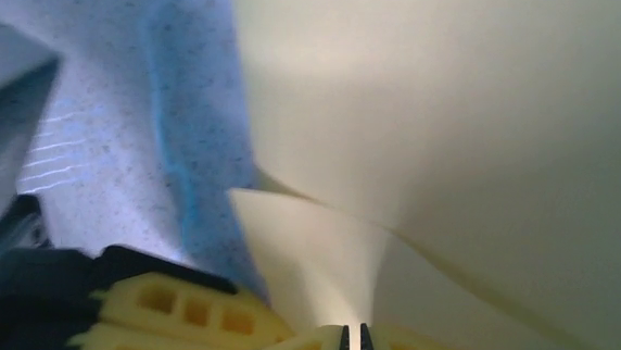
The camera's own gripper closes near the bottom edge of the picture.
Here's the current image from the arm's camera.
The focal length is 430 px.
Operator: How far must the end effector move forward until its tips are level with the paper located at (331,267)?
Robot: 0.016 m
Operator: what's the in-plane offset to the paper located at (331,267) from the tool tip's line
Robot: left 0.006 m and up 0.009 m
